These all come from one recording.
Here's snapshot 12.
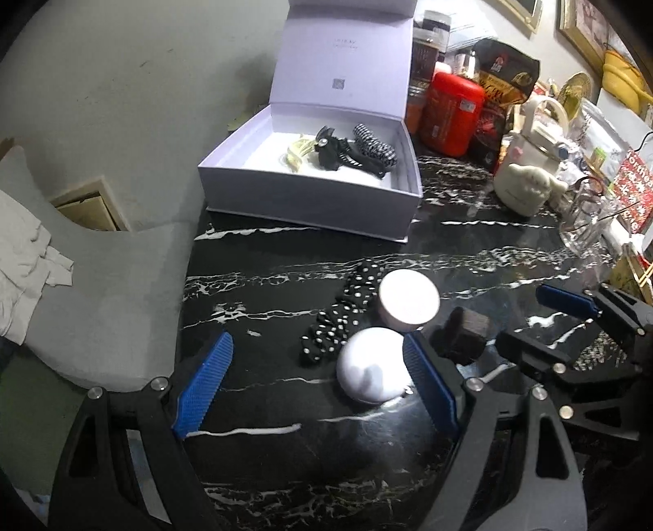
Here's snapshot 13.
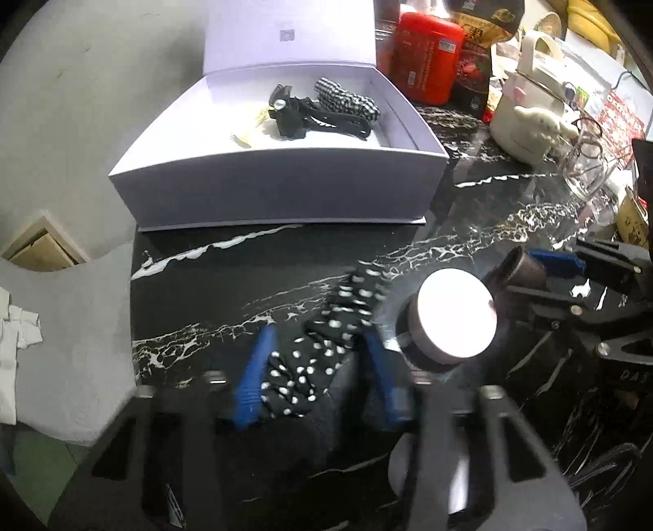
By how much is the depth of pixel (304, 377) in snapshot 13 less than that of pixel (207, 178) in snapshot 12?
120 millimeters
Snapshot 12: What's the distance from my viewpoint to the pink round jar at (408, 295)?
185 millimeters
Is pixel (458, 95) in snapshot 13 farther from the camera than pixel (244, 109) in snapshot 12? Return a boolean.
false
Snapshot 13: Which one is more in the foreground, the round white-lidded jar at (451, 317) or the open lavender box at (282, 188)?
the round white-lidded jar
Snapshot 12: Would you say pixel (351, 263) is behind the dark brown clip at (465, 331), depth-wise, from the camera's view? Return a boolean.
true
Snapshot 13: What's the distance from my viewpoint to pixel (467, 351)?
101 millimeters
